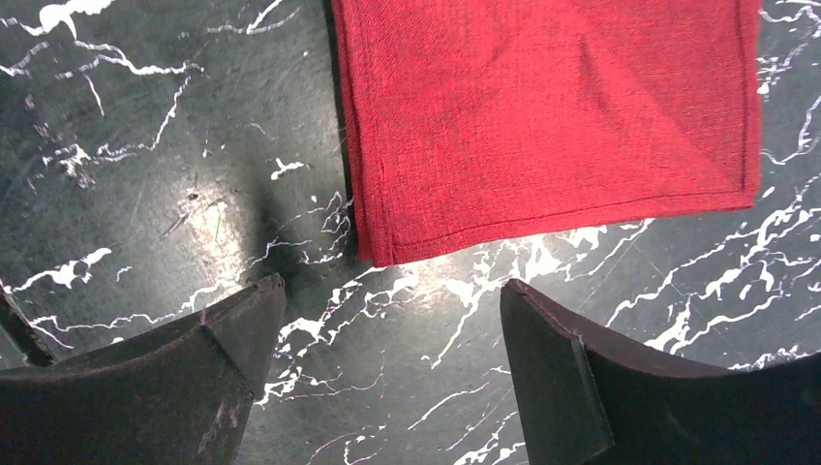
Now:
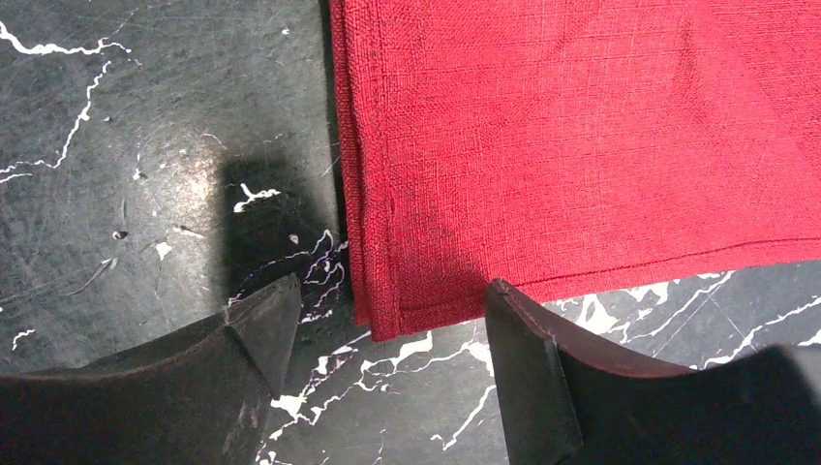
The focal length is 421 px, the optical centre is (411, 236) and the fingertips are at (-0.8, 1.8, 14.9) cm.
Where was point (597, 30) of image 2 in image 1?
[520, 45]
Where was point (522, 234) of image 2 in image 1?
[478, 190]
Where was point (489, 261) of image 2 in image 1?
[456, 209]
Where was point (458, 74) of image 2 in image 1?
[424, 76]
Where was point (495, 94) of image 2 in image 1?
[452, 90]
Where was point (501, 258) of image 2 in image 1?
[465, 207]
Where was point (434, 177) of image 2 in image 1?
[412, 149]
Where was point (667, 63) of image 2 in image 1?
[572, 66]
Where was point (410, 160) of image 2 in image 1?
[394, 136]
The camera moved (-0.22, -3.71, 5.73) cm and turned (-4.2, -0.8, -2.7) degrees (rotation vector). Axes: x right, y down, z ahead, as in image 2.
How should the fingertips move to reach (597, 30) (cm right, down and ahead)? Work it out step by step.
Match in image 1: (520, 45)
Lens distortion: small
Without the rotation = (520, 45) rotated by (4.2, 0.8, 2.7) degrees = (540, 11)
Disparity in x = 540 - 597 = -57 px
Pixels from centre = 540 - 411 = 129 px
Depth = (focal length * move right - pixels from centre * move ahead) / disparity = (421 * (-0.22) - 129 * 5.73) / (-57) = (-92.62 - 739.17) / (-57) = -831.79 / (-57) = 14.6 cm
Right of the camera = (x - centre x) * depth / focal length = (597 - 411) * 14.6 / 421 = 6.5 cm
Down from the camera = (y - centre y) * depth / focal length = (30 - 236) * 14.6 / 421 = -7.1 cm
Offset = (right, down, depth) - fingertips = (6.5, -7.1, 14.6) - (-0.8, 1.8, 14.9) = (7.3, -8.9, -0.3) cm
Between the fingers? no
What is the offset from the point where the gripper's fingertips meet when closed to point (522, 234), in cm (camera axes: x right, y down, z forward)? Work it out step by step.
Match in image 1: (478, 190)
Lens distortion: small
Without the rotation = (478, 190) rotated by (4.2, 0.8, 2.7) degrees = (488, 162)
Disparity in y = 162 - 234 = -72 px
Pixels from centre = 162 - 236 = -74 px
Depth = (focal length * move down - pixels from centre * move ahead) / disparity = (421 * (-3.71) - (-74) * 5.73) / (-72) = (-1561.91 - (-424.02)) / (-72) = -1137.89 / (-72) = 15.8 cm
Right of the camera = (x - centre x) * depth / focal length = (522 - 411) * 15.8 / 421 = 4.2 cm
Down from the camera = (y - centre y) * depth / focal length = (234 - 236) * 15.8 / 421 = -0.1 cm
Offset = (right, down, depth) - fingertips = (4.2, -0.1, 15.8) - (-0.8, 1.8, 14.9) = (5.0, -1.9, 0.9) cm
Between the fingers? no
